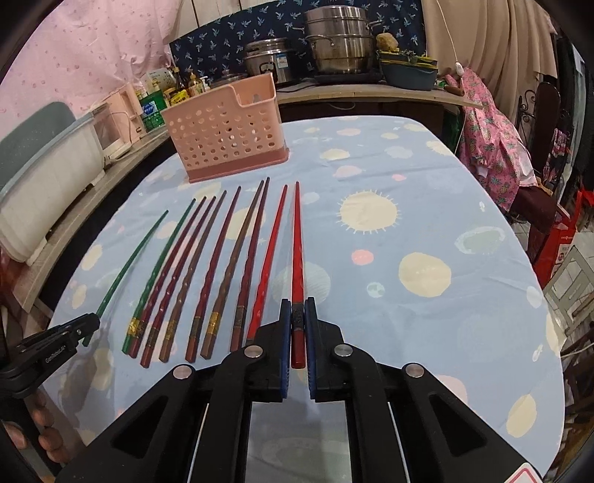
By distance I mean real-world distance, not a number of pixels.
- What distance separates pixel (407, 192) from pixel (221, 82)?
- 98 cm.
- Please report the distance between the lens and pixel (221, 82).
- 78 cm.
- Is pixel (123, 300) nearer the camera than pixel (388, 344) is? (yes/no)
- No.
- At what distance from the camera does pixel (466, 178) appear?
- 25 cm.
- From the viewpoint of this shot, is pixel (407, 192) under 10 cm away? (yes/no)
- No.
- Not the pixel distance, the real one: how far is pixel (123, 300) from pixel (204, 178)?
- 24 cm.
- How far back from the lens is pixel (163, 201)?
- 35 cm.
